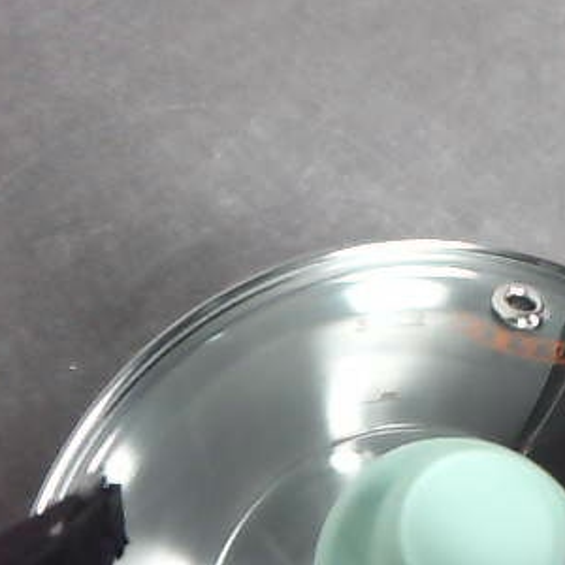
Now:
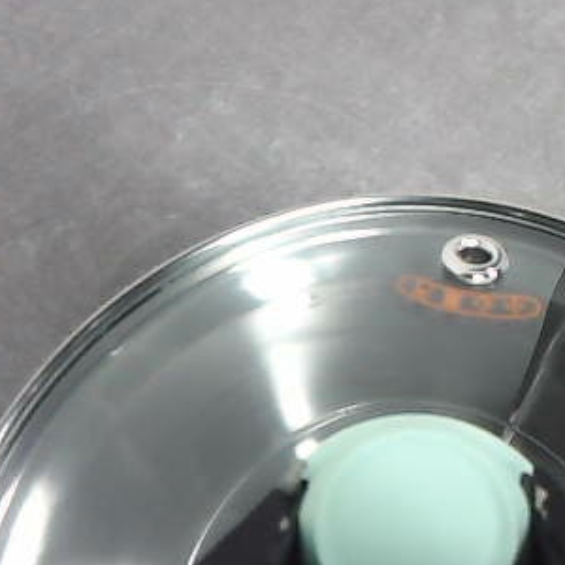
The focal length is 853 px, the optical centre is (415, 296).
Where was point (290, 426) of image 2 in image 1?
[333, 435]
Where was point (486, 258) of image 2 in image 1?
[531, 307]
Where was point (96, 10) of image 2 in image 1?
[148, 27]
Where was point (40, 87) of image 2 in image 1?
[89, 94]
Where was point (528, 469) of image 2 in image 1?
moved
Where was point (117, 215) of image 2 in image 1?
[153, 223]
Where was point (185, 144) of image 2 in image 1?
[223, 162]
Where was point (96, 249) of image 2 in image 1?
[130, 253]
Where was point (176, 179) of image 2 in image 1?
[211, 195]
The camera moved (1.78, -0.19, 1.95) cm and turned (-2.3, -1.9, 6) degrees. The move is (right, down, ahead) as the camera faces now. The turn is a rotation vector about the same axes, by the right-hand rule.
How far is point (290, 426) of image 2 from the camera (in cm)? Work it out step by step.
Match in image 1: (333, 435)
Lens distortion: small
Corrected for the turn = (333, 435) rotated by (2.3, 1.9, -6) degrees = (375, 406)
Parallax in x = 375 − 290 = 85 px
Pixels from centre = 375 − 415 = -40 px
Depth = (focal length × move right − pixels from centre × move ahead) ÷ parallax = (853 × 1.78 − (-40) × 1.95) ÷ 85 = (1518.34 − (-78)) ÷ 85 = 1596.34 ÷ 85 = 18.8 cm
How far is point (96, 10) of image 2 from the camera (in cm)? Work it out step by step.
Match in image 1: (148, 27)
Lens distortion: small
Corrected for the turn = (148, 27) rotated by (2.3, 1.9, -6) degrees = (147, 20)
Parallax in x = 147 − 96 = 51 px
Pixels from centre = 147 − 415 = -268 px
Depth = (focal length × move right − pixels from centre × move ahead) ÷ parallax = (853 × 1.78 − (-268) × 1.95) ÷ 51 = (1518.34 − (-522.6)) ÷ 51 = 2040.94 ÷ 51 = 40.0 cm
